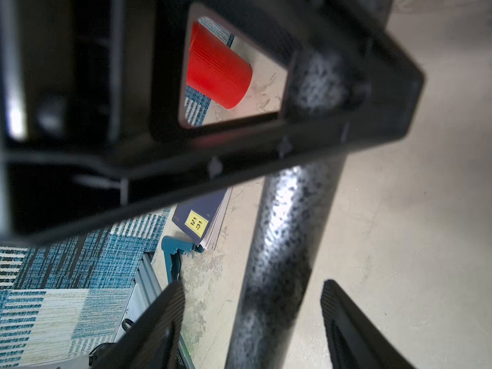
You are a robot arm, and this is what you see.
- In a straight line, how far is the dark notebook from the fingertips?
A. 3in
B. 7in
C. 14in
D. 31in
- C.
